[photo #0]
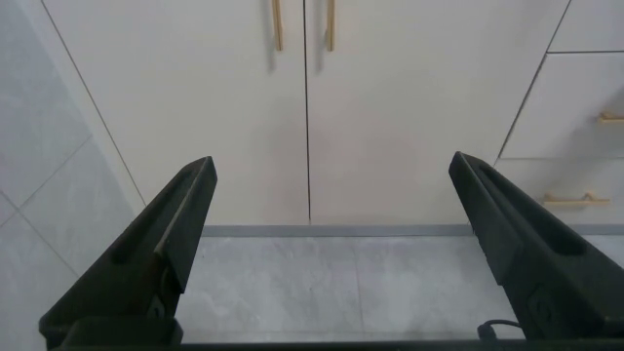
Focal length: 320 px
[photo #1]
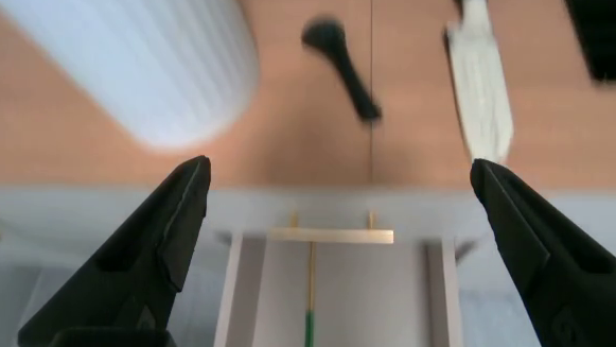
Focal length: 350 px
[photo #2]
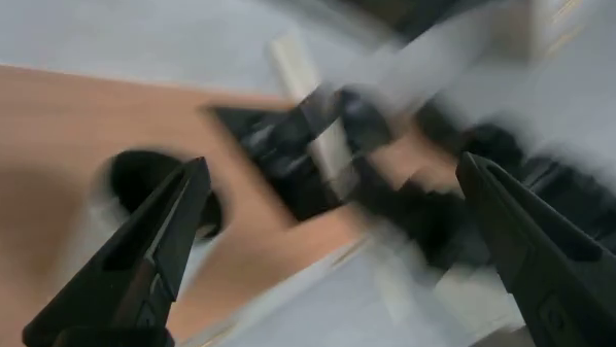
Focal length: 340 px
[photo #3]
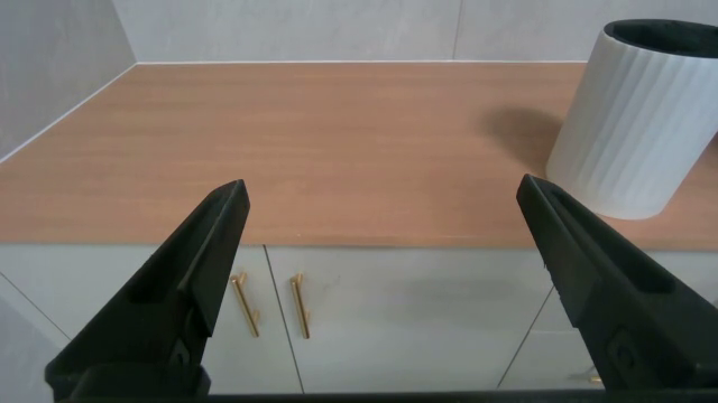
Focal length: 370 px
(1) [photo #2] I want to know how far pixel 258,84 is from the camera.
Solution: 113.8cm.
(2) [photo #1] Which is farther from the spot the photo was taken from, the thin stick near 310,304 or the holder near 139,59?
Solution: The thin stick.
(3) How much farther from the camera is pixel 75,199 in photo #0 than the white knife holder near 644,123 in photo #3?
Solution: 23.4cm.
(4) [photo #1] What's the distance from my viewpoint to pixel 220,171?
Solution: 32.8cm.
